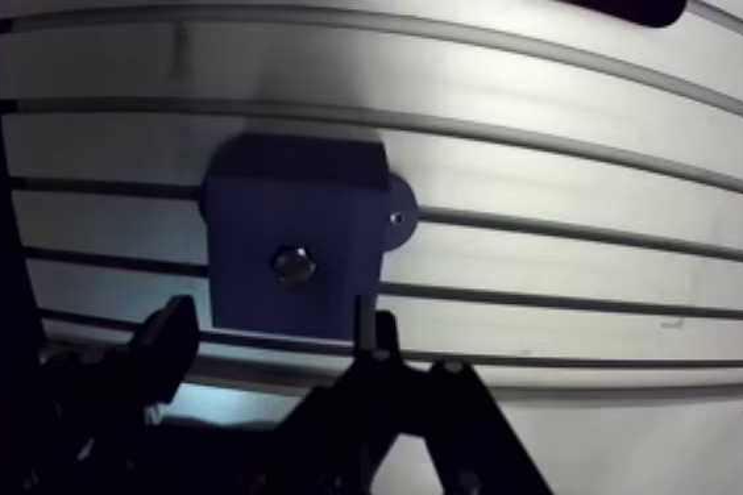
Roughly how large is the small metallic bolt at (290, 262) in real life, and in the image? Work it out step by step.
Physical span: about 1.7 cm
Edges: (281, 249), (305, 282)
Span in the image = sqrt((305 - 281)^2 + (282 - 249)^2) = 41 px
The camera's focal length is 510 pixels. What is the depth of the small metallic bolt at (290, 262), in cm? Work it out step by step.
Depth = focal length * physical span / span in the image = 510 * 1.7 / 41 = 21.1 cm
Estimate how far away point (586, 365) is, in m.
0.337
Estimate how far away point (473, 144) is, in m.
0.258
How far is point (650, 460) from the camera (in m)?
0.380
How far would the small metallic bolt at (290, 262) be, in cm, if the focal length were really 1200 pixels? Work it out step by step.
Depth = focal length * physical span / span in the image = 1200 * 1.7 / 41 = 49.8 cm
